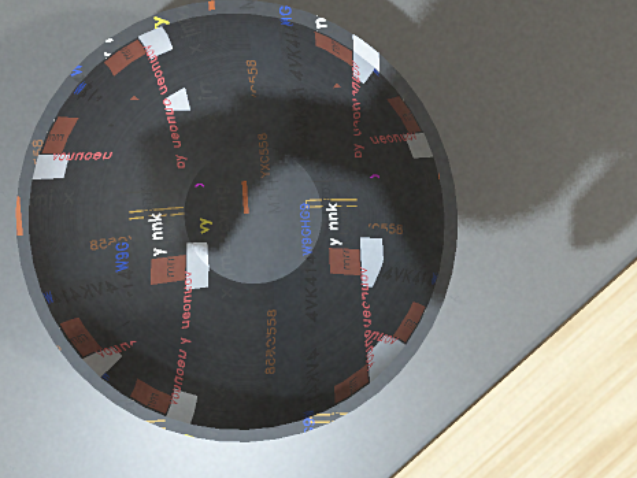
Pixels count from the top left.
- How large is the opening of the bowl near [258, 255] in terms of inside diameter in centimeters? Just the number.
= 10.6
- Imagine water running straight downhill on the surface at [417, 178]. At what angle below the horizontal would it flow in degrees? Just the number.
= 61
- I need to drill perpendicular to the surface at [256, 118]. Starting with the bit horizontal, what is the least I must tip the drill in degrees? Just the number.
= 50
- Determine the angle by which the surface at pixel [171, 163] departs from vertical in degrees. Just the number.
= 51
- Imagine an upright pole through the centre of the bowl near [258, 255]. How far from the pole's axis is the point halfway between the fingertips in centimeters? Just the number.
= 5.1
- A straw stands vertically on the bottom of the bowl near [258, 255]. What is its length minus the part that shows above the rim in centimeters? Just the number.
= 4.0
